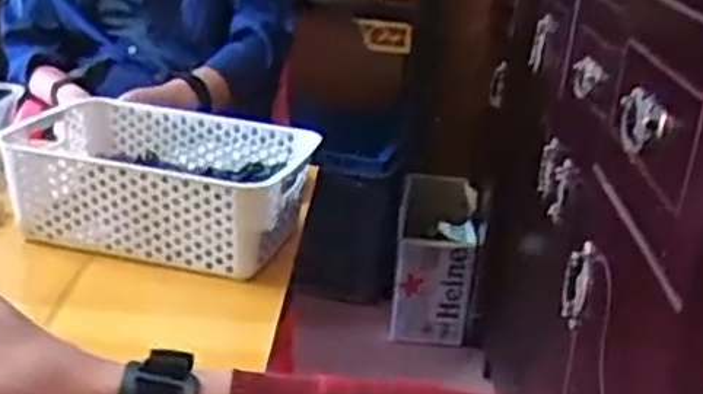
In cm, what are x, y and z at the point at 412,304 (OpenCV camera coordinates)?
(12.4, 21.9, 171.8)

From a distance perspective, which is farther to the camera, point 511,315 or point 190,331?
point 511,315

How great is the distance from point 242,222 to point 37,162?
0.23 meters

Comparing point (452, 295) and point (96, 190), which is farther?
point (452, 295)

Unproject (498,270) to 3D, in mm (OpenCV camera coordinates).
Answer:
(292, 147, 1670)

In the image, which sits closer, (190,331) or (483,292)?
(190,331)

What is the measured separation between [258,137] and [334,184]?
0.81 metres

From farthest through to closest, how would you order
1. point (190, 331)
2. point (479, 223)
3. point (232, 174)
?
point (479, 223) > point (232, 174) > point (190, 331)

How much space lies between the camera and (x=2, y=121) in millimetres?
961

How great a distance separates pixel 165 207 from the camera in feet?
2.91

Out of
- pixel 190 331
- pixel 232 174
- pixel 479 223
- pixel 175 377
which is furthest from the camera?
pixel 479 223

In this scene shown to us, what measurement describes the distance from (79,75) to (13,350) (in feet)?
3.64

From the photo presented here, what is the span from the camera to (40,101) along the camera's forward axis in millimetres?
1426

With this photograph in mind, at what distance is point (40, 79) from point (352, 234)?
736 millimetres

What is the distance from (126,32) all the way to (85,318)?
81.7 cm

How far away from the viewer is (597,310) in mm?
793

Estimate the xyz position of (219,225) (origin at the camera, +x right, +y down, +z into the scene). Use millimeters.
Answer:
(-134, 29, 875)

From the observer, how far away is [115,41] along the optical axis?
1485 mm

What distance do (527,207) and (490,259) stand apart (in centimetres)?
13.3

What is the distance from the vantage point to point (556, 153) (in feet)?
4.00

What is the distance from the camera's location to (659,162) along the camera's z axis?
60.9 cm

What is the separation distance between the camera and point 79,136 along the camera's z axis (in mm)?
1066

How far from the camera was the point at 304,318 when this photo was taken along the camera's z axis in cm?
182.7
